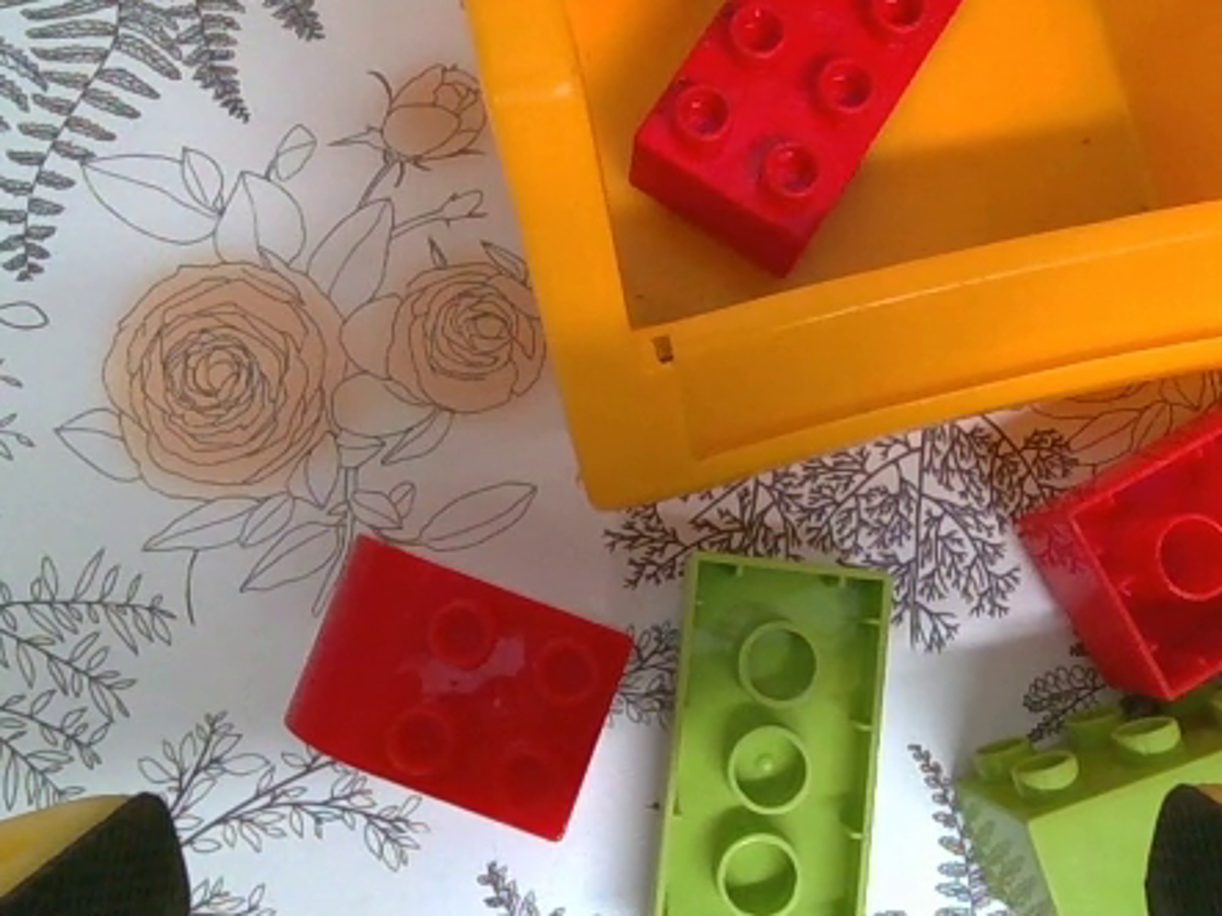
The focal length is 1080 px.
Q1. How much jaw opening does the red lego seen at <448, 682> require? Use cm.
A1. 3.1 cm

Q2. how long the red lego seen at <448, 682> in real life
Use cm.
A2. 4.6 cm

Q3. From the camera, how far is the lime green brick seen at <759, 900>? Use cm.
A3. 16.3 cm

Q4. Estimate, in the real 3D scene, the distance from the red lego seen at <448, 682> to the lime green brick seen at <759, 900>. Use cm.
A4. 5.8 cm

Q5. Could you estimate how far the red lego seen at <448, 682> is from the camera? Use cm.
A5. 15.5 cm

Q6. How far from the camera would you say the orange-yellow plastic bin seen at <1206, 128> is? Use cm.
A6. 17.3 cm

